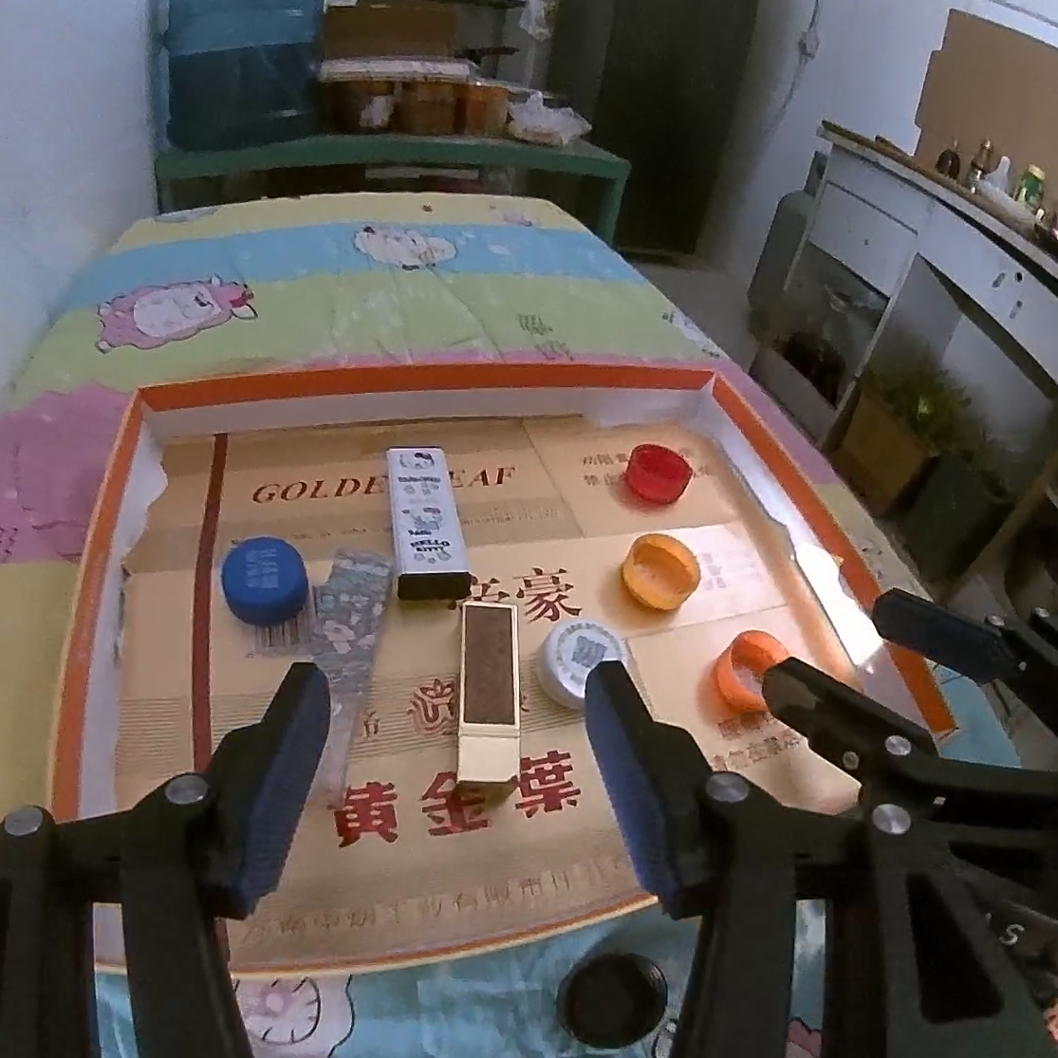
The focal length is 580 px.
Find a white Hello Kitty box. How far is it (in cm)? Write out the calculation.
Pixel: (428, 521)
Opposite edges: (392, 527), (459, 521)
Size in pixels = sqrt((459 - 392)**2 + (527 - 521)**2) = 67 px
Physical size ~ 2.4 cm
Distance = focal length * physical size / size in pixels = 580 * 2.4 / 67 = 20.8 cm
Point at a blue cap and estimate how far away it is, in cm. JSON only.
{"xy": [265, 580], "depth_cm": 18.3}
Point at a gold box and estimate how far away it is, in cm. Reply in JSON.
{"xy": [490, 692], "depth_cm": 16.5}
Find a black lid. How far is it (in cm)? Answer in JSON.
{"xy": [611, 997], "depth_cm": 11.5}
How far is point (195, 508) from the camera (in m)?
0.223
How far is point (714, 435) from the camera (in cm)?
29.4
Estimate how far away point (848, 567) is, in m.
0.213
